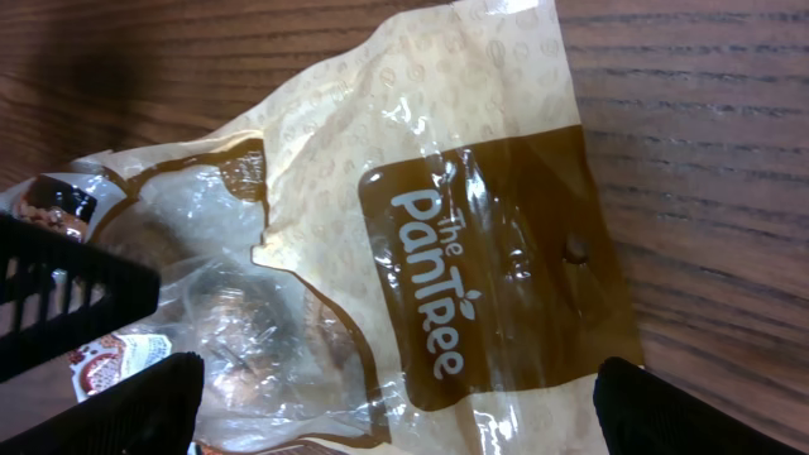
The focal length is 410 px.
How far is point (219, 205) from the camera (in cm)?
15.7
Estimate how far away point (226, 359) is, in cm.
15.2
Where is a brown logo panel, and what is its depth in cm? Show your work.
Pixel: (506, 267)
Edge pixels: (469, 145), (529, 388)
Size in pixels = √((529 - 469)² + (388 - 145)²) = 250 px
Physical size ≈ 7.5 cm
Distance from the camera = focal length · physical size / size in pixels = 410 · 7.5 / 250 = 12.3 cm
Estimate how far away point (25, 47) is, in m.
0.220
